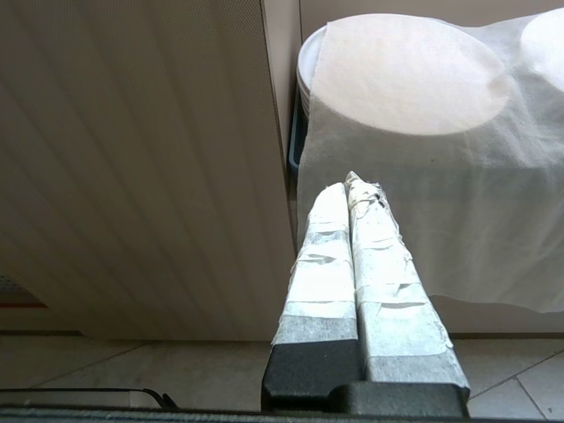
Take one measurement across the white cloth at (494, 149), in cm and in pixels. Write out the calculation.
Physical size: about 38.7 cm
Opposite edges: (494, 24), (494, 302)
Size in the image = 302 - 24 = 278 px
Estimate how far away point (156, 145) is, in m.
0.34
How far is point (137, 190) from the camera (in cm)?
38.2
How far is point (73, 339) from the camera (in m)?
0.75
